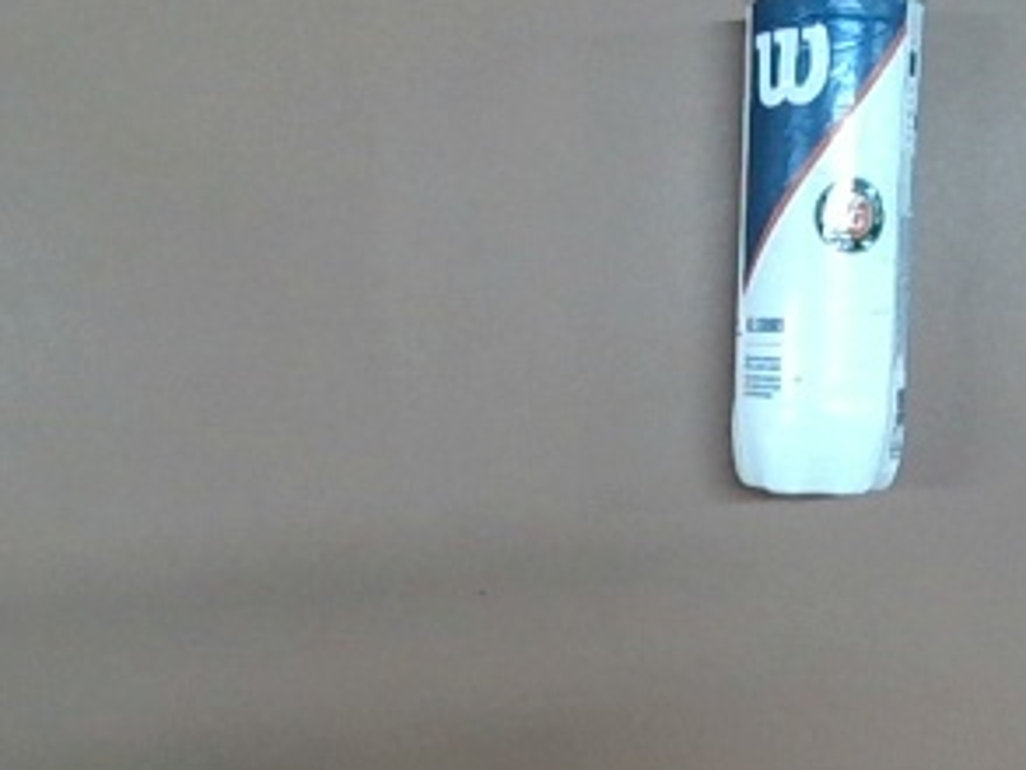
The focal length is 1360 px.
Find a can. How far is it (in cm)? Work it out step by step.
Pixel: (831, 47)
Edges: (739, 230), (907, 236)
Size in the image = √((907 - 739)² + (236 - 230)²) = 168 px
True size ≈ 7.0 cm
Distance from the camera = focal length × true size / size in the image = 1360 × 7.0 / 168 = 56.7 cm
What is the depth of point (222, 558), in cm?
65.4
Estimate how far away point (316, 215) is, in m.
0.629
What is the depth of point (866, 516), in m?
0.646
